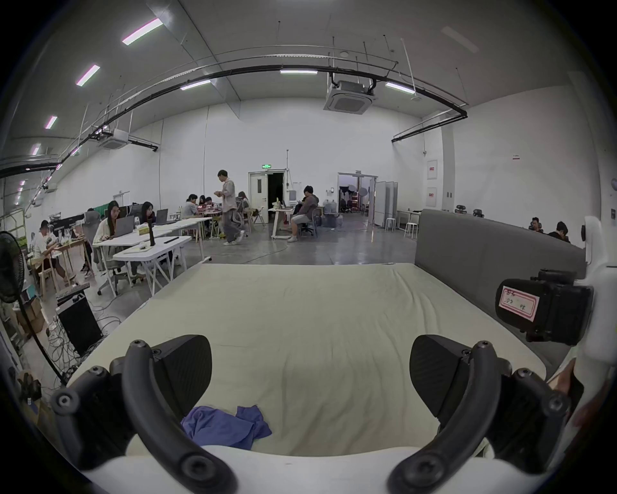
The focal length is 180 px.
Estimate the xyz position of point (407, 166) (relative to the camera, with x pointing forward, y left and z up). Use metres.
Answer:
(5.655, -3.597, 2.967)

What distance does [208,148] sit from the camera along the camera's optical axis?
19.935ft

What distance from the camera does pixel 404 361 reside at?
501 mm

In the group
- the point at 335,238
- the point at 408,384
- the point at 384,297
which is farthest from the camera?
the point at 335,238

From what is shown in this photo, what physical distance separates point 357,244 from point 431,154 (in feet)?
15.317

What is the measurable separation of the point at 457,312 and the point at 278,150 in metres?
7.486

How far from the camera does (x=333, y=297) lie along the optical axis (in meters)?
0.960

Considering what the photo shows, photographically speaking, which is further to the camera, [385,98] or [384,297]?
[385,98]

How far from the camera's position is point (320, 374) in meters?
0.491

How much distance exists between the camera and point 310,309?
0.850 m

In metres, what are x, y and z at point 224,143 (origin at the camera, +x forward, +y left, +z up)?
(6.121, 3.402, 4.229)

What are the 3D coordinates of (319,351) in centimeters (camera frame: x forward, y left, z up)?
(58.9, -3.7, -37.2)

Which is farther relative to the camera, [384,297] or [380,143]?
[380,143]

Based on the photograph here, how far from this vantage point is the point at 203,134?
583.7cm

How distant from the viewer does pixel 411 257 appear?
3140mm

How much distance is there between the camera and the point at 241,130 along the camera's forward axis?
6.079 meters

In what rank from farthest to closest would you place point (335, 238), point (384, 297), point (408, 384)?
point (335, 238)
point (384, 297)
point (408, 384)

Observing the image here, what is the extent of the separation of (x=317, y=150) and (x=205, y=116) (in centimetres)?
511.1

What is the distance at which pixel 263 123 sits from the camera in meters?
6.129

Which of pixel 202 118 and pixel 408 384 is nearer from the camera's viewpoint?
pixel 408 384

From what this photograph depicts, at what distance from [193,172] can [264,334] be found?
26.367ft

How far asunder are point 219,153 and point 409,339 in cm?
807.6

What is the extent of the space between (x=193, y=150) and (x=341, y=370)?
8.600 metres
